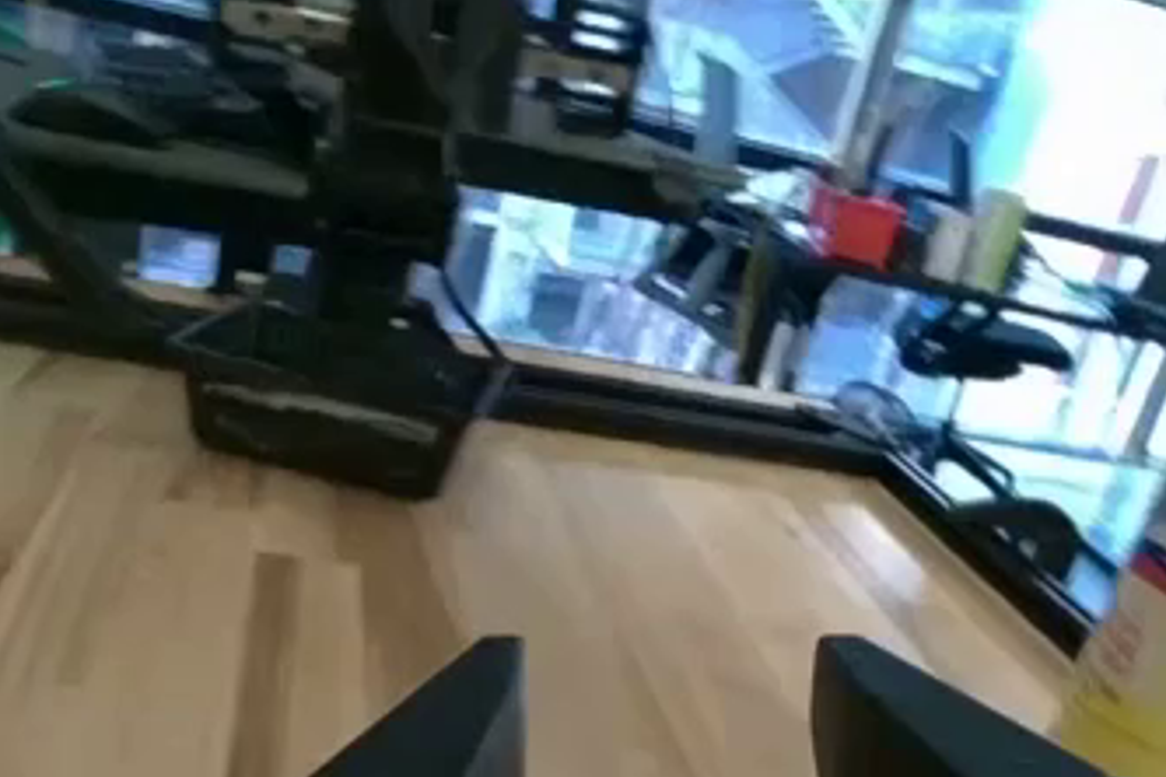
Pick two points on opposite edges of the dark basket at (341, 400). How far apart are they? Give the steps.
Physical size: about 14.5 cm
Edges: (180, 350), (468, 426)
Apparent size = sqrt((468 - 180)^2 + (426 - 350)^2) = 298 px
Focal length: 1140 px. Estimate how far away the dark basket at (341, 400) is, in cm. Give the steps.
Distance = focal length * physical size / apparent size = 1140 * 14.5 / 298 = 55.5 cm
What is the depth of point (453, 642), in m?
0.453
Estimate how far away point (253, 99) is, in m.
1.091
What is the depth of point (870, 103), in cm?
365.3
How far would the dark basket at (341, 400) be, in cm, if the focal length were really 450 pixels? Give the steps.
Distance = focal length * physical size / apparent size = 450 * 14.5 / 298 = 21.9 cm
